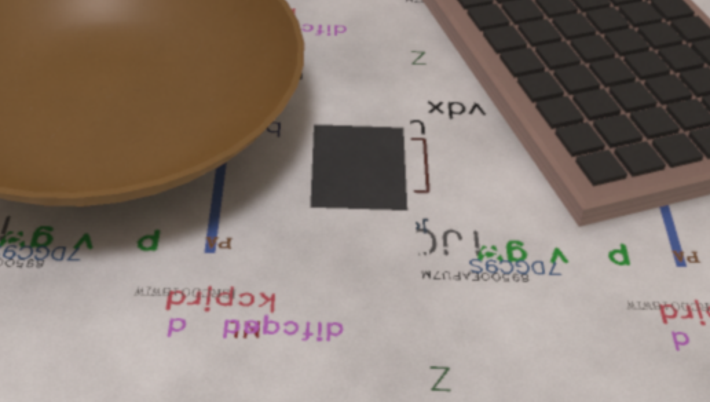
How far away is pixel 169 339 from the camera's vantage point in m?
0.412

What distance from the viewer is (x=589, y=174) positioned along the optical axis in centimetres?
46.1

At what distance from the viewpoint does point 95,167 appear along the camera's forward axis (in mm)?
469

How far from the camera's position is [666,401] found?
1.317ft

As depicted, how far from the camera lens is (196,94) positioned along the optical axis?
0.506 m

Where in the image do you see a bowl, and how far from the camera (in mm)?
[84, 69], 516 mm

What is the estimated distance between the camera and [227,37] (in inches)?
20.50

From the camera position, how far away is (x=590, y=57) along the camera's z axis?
20.44 inches

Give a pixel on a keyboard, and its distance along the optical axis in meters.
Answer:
[570,22], 0.539 meters

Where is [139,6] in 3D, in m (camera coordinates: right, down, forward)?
(-0.106, -0.096, 0.537)

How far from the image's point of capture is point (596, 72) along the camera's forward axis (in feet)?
1.680
